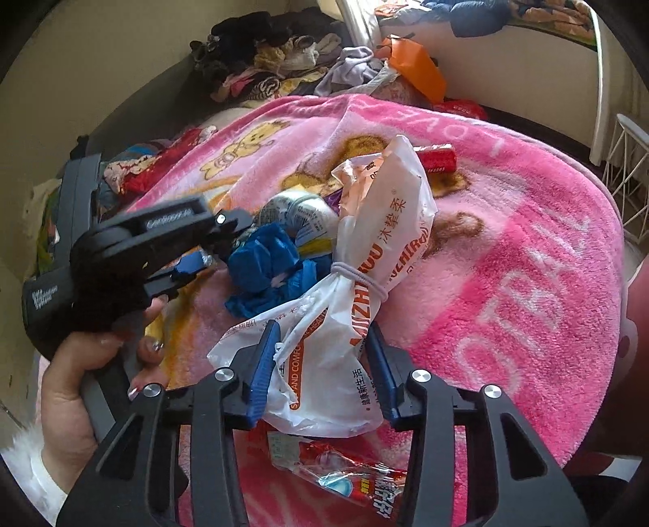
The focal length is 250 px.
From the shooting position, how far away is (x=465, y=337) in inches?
4.62

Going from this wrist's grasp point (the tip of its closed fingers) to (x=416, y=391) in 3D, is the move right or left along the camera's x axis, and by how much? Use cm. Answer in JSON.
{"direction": "right", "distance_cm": 3.0}

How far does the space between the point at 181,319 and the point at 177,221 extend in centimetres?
11.6

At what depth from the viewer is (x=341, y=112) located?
36.6 centimetres

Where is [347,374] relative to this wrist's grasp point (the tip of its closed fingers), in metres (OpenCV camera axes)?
(0.009, 0.010, -0.030)

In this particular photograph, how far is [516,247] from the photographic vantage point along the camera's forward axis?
0.437 ft

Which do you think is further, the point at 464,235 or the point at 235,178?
the point at 235,178

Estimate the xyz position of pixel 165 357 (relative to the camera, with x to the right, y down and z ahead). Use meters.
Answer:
(-0.137, 0.079, 0.173)

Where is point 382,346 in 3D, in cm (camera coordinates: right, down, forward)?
(2.4, 3.3, 9.7)

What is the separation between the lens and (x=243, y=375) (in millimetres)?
79

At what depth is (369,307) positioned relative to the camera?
0.365 ft

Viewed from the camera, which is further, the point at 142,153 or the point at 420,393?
the point at 142,153

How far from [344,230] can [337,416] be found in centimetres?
8.7

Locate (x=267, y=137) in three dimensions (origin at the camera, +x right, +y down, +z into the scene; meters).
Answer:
(-0.110, -0.254, 0.434)

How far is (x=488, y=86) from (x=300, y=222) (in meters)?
1.538

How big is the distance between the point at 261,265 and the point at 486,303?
14.3 cm

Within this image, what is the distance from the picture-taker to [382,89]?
3.351ft

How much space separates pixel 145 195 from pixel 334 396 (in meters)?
0.740

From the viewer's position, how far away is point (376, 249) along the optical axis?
0.372ft

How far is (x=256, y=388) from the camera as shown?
75 mm

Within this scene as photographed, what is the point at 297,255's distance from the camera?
15.7cm

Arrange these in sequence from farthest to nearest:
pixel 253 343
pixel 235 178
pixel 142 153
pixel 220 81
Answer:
pixel 220 81 > pixel 142 153 > pixel 235 178 > pixel 253 343

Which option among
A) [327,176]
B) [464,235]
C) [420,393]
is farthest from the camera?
[327,176]

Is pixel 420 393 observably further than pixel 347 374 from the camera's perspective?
No

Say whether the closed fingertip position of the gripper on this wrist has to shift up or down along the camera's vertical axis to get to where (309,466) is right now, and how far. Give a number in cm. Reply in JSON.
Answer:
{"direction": "down", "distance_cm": 5.8}

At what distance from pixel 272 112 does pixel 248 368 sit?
63.9 centimetres

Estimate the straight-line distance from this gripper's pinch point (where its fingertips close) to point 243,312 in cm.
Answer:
6.2
